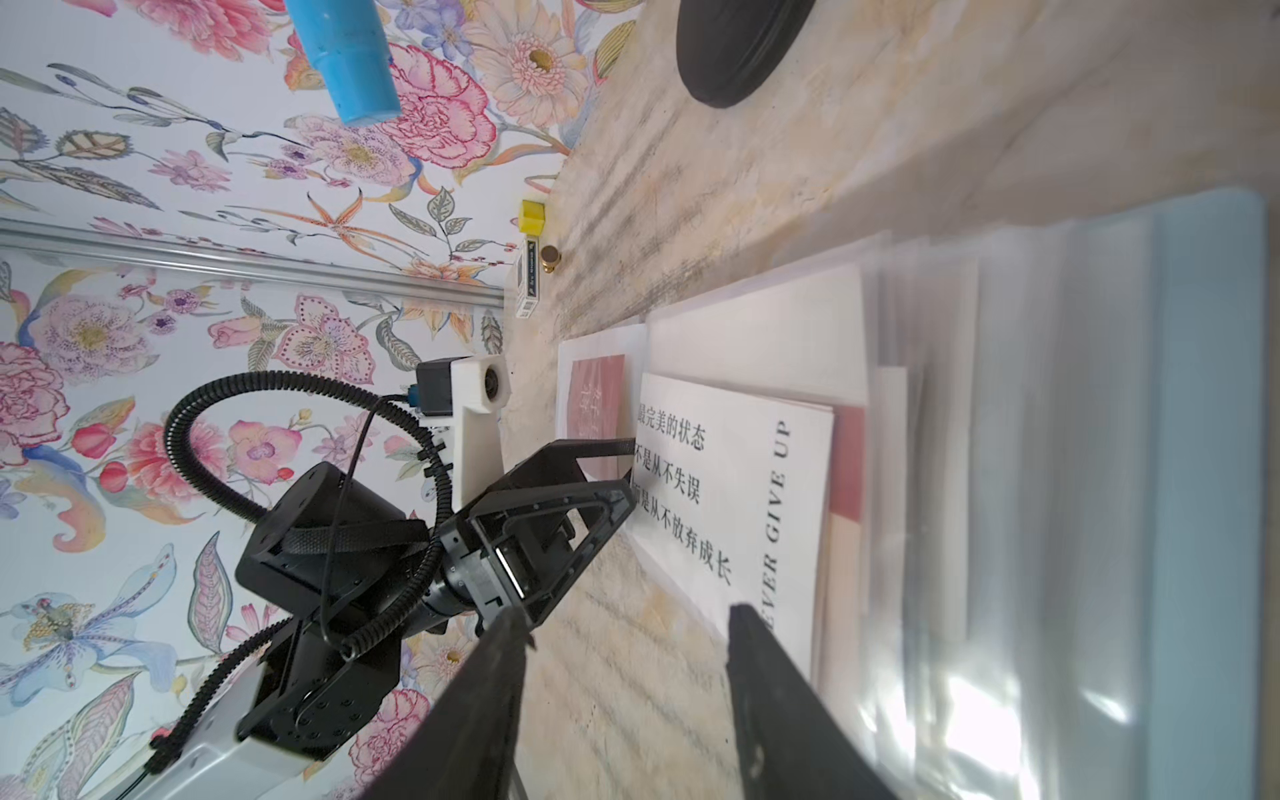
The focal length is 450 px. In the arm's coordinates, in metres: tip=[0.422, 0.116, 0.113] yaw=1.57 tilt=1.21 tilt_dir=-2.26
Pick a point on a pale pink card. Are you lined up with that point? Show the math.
Pale pink card: at (597, 376)
Where the gripper would land if it went straight down: (932, 586)
Error right in the image: about -0.279 m
Error up in the image: about 0.110 m
Image right, in the arm's axes = (cos(yaw), sin(yaw)) = (cos(1.57), sin(1.57)) = (0.001, 1.000)
Image up, in the arm's axes = (-sin(yaw), cos(yaw)) = (-1.000, 0.001)
Move = error right * image right + error up * image up = -0.279 * (0.001, 1.000) + 0.110 * (-1.000, 0.001) = (-0.110, -0.279) m
Target = tip + move = (0.422, 0.116) + (-0.110, -0.279) = (0.312, -0.163) m
Length of the move = sqrt((-0.110)^2 + (-0.279)^2) = 0.300 m
Lined up (within 0.02 m)? 0.300 >= 0.02, so no
